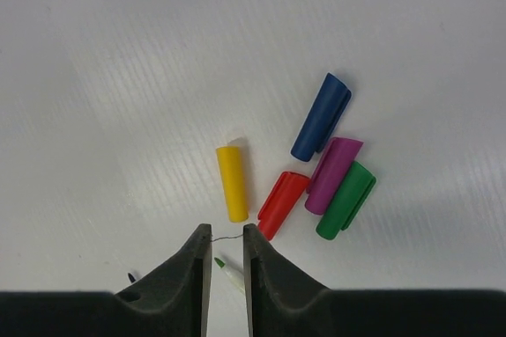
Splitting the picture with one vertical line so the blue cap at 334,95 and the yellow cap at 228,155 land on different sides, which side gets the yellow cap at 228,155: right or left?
left

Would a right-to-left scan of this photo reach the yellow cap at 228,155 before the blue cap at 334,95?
no

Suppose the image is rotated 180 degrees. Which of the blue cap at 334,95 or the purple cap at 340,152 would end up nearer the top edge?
the purple cap

